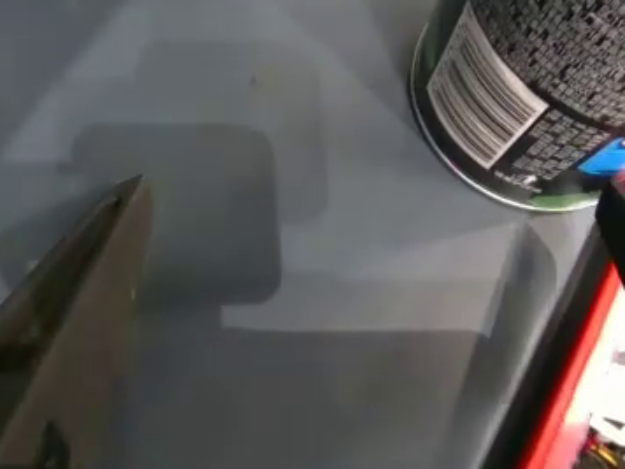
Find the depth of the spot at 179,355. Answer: Close to 0.131 metres.
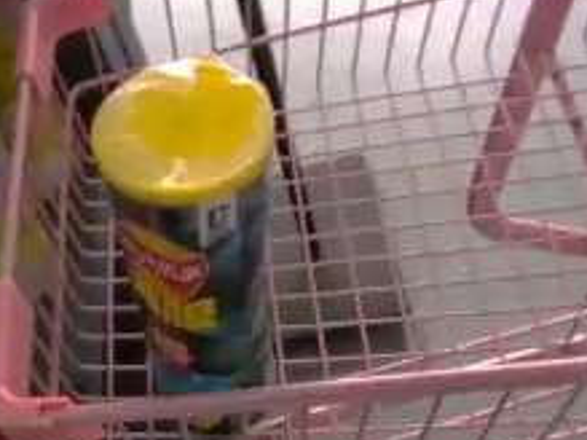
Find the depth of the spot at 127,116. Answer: Close to 0.340 metres.
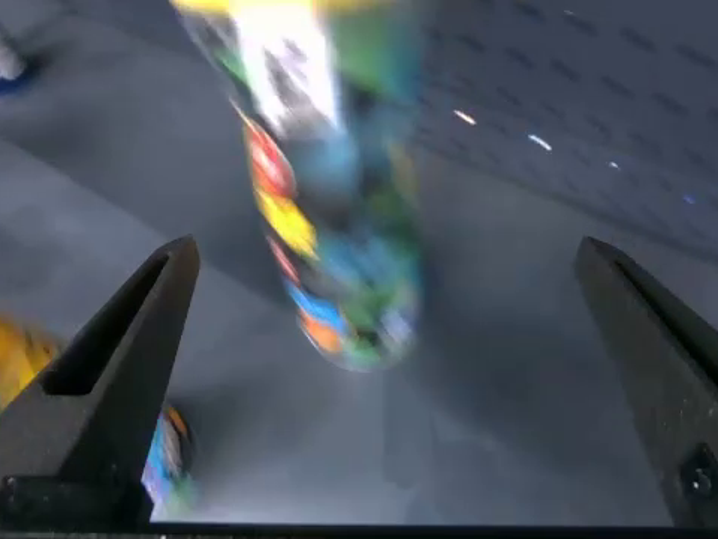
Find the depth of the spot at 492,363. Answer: Close to 0.260 metres.
